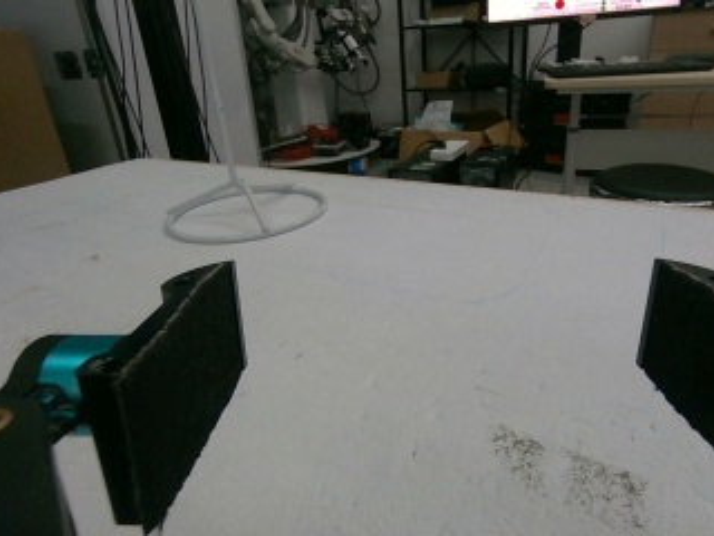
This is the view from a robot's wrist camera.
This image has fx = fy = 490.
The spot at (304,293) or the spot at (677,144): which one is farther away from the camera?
the spot at (677,144)
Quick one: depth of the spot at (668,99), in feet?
6.8 feet
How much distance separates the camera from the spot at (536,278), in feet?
0.9 feet
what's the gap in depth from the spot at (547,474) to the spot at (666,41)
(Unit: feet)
5.9 feet
